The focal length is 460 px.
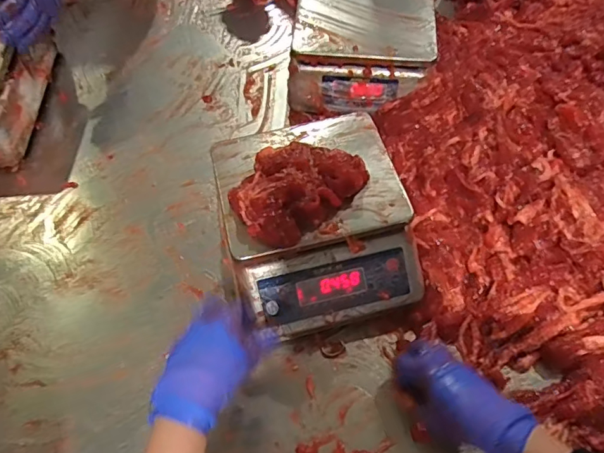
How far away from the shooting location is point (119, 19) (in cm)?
90.4

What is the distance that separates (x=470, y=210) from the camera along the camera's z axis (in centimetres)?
62.4

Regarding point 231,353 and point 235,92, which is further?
point 235,92

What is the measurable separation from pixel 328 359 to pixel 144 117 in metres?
0.523

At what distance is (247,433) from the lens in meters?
0.540

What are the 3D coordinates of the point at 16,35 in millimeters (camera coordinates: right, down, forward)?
(-441, -296, 712)

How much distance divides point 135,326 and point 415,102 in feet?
1.733

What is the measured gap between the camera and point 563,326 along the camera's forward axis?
0.559m

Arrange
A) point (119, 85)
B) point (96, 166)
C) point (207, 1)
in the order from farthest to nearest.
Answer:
1. point (207, 1)
2. point (119, 85)
3. point (96, 166)

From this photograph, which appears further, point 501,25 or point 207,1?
point 207,1

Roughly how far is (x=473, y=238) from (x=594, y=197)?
152 mm

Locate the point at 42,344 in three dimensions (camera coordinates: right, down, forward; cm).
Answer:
(-33.8, 15.4, 59.9)

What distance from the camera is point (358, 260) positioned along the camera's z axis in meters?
0.561

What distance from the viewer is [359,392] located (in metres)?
0.551

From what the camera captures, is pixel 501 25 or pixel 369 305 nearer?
pixel 369 305

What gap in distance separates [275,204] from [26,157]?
496 mm

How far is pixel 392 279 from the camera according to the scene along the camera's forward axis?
56.8 cm

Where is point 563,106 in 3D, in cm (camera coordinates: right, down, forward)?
(36.8, -16.9, 64.6)

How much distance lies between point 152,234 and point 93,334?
0.158m

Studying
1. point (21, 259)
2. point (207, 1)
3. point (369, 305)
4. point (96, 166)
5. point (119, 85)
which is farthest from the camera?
point (207, 1)

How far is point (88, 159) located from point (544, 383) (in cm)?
73.5

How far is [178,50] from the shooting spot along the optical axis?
867 millimetres

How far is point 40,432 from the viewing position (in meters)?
0.540
